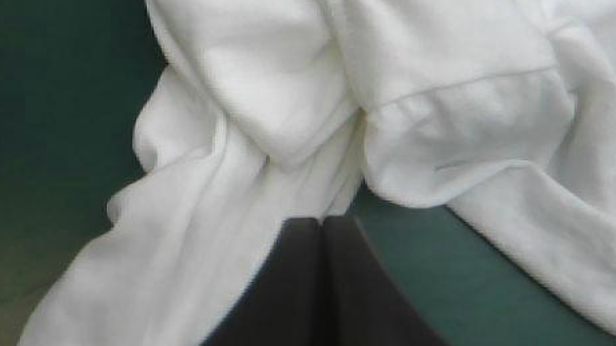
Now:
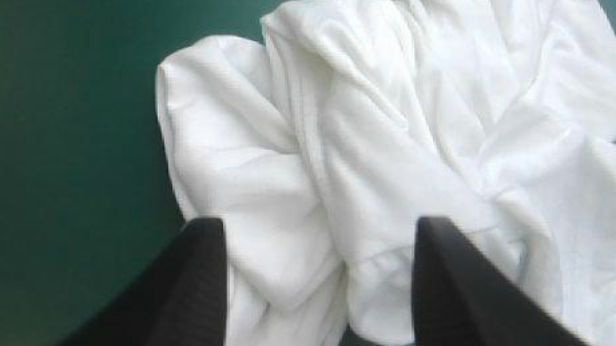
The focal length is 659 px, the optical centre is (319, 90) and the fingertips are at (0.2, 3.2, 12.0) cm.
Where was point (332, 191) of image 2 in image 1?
[348, 20]
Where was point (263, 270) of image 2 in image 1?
[261, 118]
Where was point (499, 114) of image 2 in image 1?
out of view
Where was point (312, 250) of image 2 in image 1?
[321, 95]
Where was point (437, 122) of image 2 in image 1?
out of view
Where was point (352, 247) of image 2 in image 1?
[372, 88]
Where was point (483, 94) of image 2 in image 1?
out of view
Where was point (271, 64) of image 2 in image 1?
out of view
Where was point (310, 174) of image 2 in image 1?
[321, 1]
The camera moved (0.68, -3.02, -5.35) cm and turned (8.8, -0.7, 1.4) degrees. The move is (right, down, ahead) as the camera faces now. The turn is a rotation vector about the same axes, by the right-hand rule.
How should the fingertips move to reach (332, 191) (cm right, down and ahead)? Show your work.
Match in image 1: (348, 20)
Lens distortion: small
Without the rotation = (348, 20) rotated by (-8.8, 0.7, -1.4) degrees = (355, 121)
Disparity in y = 121 − 191 = -70 px
Pixels from centre = 121 − 90 = 31 px
Depth = (focal length × move down − pixels from centre × move ahead) ÷ disparity = (659 × (-3.02) − 31 × (-5.35)) ÷ (-70) = (-1990.18 − (-165.85)) ÷ (-70) = -1824.33 ÷ (-70) = 26.1 cm
Right of the camera = (x − centre x) × depth ÷ focal length = (332 − 319) × 26.1 ÷ 659 = 0.5 cm
Down from the camera = (y − centre y) × depth ÷ focal length = (191 − 90) × 26.1 ÷ 659 = 4.0 cm
Offset = (right, down, depth) − fingertips = (0.5, 4.0, 26.1) − (0.2, 3.2, 12.0) = (0.3, 0.8, 14.1) cm
Is that point where the fingertips would close? no
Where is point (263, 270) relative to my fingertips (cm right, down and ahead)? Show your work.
Match in image 1: (261, 118)
Lens distortion: small
Without the rotation = (261, 118) rotated by (-8.8, 0.7, -1.4) degrees = (270, 222)
Disparity in y = 222 − 270 = -48 px
Pixels from centre = 222 − 90 = 132 px
Depth = (focal length × move down − pixels from centre × move ahead) ÷ disparity = (659 × (-3.02) − 132 × (-5.35)) ÷ (-48) = (-1990.18 − (-706.2)) ÷ (-48) = -1283.98 ÷ (-48) = 26.7 cm
Right of the camera = (x − centre x) × depth ÷ focal length = (263 − 319) × 26.7 ÷ 659 = -2.3 cm
Down from the camera = (y − centre y) × depth ÷ focal length = (270 − 90) × 26.7 ÷ 659 = 7.3 cm
Offset = (right, down, depth) − fingertips = (-2.3, 7.3, 26.7) − (0.2, 3.2, 12.0) = (-2.5, 4.1, 14.7) cm
Is that point where the fingertips would close? no
